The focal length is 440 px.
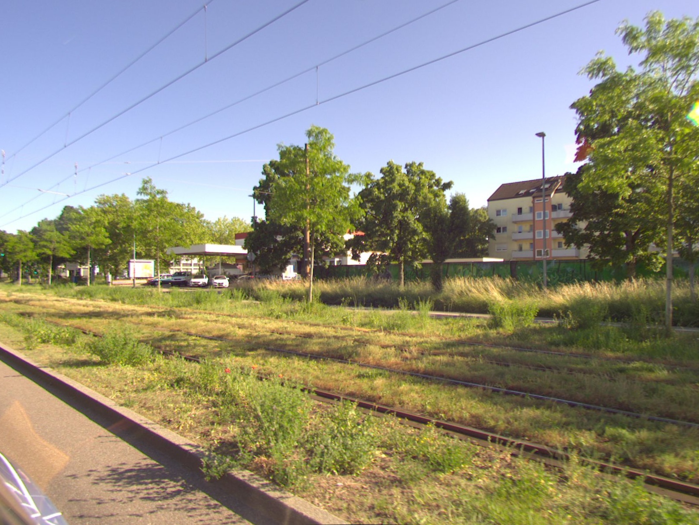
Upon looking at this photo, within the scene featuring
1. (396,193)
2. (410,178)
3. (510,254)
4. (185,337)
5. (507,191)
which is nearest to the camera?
(185,337)

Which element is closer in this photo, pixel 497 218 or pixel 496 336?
pixel 496 336

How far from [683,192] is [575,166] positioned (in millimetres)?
8685

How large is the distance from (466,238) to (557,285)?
973cm

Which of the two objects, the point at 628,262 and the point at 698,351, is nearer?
the point at 698,351

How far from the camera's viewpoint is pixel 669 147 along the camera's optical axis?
8182 mm

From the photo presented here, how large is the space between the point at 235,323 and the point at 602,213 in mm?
19522

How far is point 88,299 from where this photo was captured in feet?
87.6

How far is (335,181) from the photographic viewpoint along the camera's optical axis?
48.9ft

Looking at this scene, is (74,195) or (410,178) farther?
(410,178)

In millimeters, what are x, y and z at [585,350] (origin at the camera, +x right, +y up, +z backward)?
(4470, -1613, -8129)

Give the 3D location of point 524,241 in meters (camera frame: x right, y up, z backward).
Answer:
(26.68, 3.15, -65.58)

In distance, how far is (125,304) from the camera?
2279 centimetres

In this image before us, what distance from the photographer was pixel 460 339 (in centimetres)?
975

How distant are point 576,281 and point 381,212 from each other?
12.8 m

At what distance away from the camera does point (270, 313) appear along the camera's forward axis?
14412 millimetres

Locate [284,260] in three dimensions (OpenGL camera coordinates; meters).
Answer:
(-5.55, 0.13, -37.60)

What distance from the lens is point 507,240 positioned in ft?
226

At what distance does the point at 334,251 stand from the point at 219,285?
20.1 metres

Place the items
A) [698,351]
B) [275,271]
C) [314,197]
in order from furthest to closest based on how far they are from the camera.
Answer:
[275,271]
[314,197]
[698,351]

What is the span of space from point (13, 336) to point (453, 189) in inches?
1093

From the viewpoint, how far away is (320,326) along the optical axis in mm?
12751

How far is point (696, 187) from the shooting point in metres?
13.7
